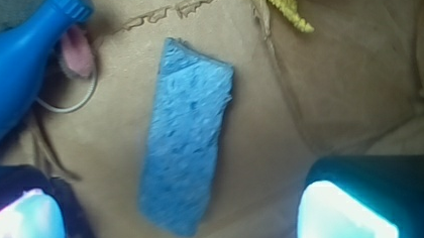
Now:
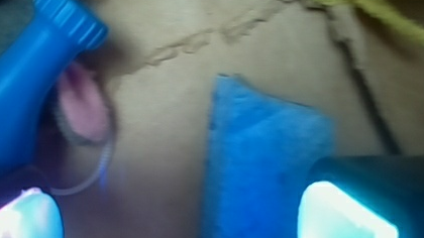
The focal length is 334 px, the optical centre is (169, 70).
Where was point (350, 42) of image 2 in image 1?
[260, 21]
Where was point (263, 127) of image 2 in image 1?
[186, 72]
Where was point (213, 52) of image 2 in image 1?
[169, 23]
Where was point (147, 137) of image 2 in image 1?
[120, 78]
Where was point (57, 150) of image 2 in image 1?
[60, 83]
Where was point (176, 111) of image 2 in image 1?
[140, 62]
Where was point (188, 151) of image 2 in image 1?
[147, 89]
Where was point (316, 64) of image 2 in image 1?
[241, 35]
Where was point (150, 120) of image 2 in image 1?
[123, 67]
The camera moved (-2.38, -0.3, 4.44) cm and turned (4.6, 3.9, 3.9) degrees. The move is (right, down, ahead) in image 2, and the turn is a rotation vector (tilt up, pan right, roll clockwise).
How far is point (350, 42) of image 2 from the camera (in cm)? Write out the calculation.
Same point in image 1: (260, 21)
Lens distortion: too large to triangulate
Depth by eye ≈ 8.9 cm
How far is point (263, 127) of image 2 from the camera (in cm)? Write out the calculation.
Same point in image 1: (186, 72)
Lens distortion: small
Corrected for the turn = (186, 72) rotated by (-4.6, -3.9, -3.9) degrees = (164, 98)
Shift in x = 164 − 263 = -99 px
Pixels from centre = 164 − 169 = -5 px
Depth = (focal length × move right − pixels from centre × move ahead) ÷ shift = (334 × (-2.38) − (-5) × 4.44) ÷ (-99) = (-794.92 − (-22.2)) ÷ (-99) = -772.72 ÷ (-99) = 7.8 cm
